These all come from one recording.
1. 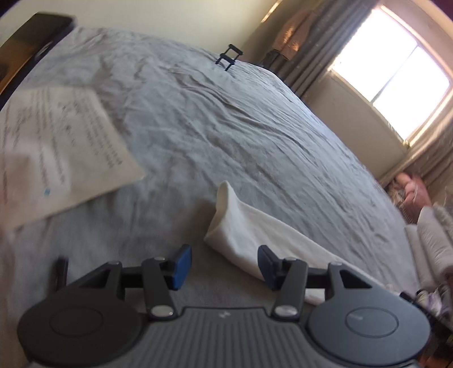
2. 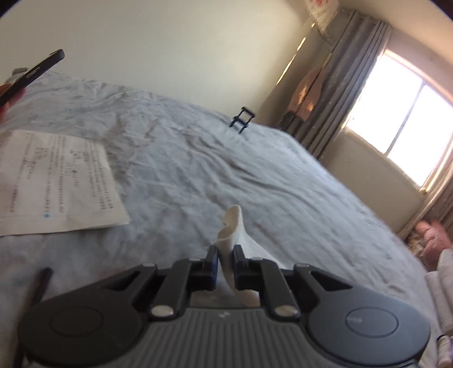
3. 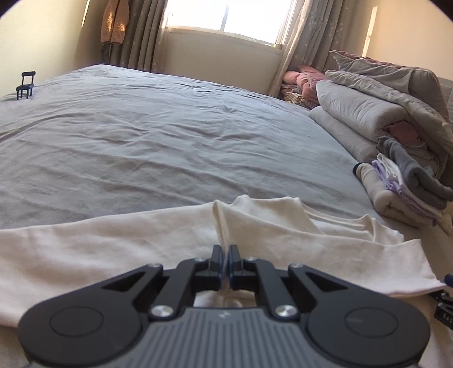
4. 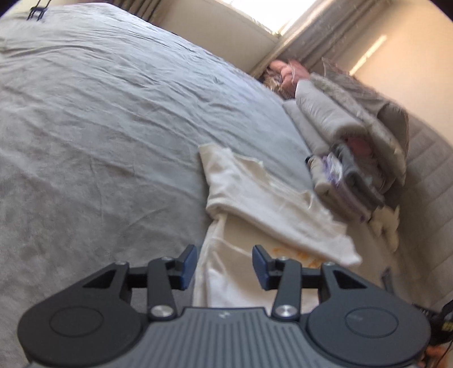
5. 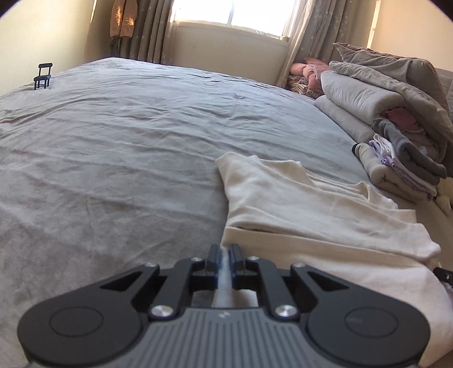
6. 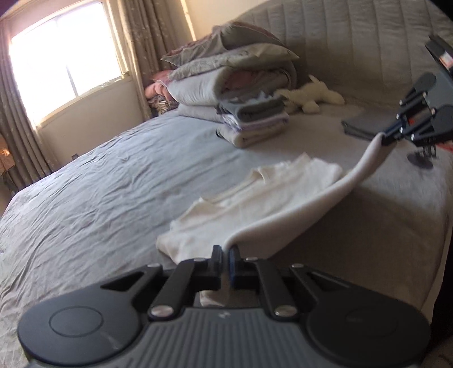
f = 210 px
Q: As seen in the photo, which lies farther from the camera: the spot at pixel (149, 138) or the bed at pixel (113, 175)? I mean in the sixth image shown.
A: spot at pixel (149, 138)
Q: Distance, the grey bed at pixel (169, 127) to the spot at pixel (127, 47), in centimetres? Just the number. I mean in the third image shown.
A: 216.4
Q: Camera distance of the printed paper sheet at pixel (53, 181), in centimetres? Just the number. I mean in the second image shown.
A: 17.1
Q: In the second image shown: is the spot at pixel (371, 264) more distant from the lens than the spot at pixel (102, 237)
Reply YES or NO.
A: YES
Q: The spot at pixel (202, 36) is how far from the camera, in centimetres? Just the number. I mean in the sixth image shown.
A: 163.8
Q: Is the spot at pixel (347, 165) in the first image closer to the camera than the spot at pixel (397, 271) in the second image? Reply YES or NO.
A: NO
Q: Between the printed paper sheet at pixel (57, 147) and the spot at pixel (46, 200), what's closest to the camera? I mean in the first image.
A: spot at pixel (46, 200)
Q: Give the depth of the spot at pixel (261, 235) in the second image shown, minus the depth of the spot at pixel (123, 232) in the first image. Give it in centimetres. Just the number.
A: 16.8
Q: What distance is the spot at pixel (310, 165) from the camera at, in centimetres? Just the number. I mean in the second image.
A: 116.6
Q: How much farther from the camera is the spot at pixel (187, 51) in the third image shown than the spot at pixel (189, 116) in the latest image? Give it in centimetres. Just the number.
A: 70.4
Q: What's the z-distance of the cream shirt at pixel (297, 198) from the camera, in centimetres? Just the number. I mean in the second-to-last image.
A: 23.5
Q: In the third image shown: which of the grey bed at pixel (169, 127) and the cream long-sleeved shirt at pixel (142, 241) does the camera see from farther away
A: grey bed
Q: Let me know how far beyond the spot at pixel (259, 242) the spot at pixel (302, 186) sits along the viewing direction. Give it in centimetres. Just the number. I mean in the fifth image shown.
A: 10.2
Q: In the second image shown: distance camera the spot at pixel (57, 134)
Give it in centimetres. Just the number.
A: 24.3
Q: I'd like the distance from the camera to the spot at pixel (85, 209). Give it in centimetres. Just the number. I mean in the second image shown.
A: 17.0
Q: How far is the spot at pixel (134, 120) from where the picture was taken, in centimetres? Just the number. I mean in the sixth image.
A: 226.7
